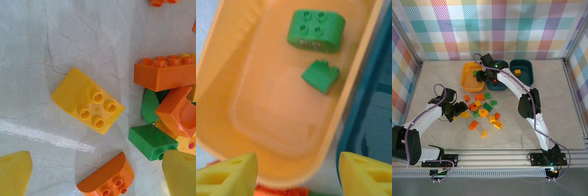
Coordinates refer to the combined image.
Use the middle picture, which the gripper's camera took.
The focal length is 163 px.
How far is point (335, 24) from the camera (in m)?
0.17
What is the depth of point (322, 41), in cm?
17.2
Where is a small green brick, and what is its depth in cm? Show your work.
Pixel: (320, 75)
Edges: (309, 66), (333, 82)
Size in the image = √((333 − 309)² + (82 − 66)²) = 29 px
Actual size ≈ 3.2 cm
Distance from the camera = focal length × actual size / size in the image = 163 × 3.2 / 29 = 18.0 cm
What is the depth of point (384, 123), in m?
0.18
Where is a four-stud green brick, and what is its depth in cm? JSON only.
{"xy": [317, 30], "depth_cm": 16.9}
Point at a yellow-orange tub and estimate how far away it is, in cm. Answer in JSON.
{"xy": [206, 91], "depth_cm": 19.4}
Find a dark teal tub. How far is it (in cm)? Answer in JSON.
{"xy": [379, 83], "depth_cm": 18.2}
